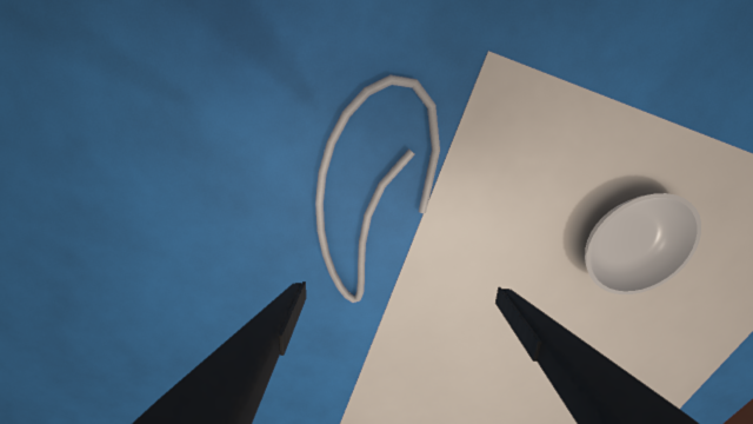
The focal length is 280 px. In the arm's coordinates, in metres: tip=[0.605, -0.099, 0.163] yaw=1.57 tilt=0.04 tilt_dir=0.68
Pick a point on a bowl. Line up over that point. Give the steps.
Bowl: pixel (642, 243)
Where the gripper would land: (383, 193)
Gap right in the image ≈ 0.200 m
Gap up in the image ≈ -0.033 m
Image right, in the arm's axes = (cos(yaw), sin(yaw)) = (cos(1.57), sin(1.57)) = (0.001, 1.000)
Image up, in the arm's axes = (-sin(yaw), cos(yaw)) = (-1.000, 0.001)
Move = gap right × image right + gap up × image up = 0.200 × (0.001, 1.000) + (-0.033) × (-1.000, 0.001) = (0.033, 0.200) m
New position = tip + move = (0.605, -0.099) + (0.033, 0.200) = (0.638, 0.101) m
Length of the move = √(0.033² + 0.200²) = 0.203 m
Lined up already (within 0.02 m)? 0.203 ≥ 0.02, so no
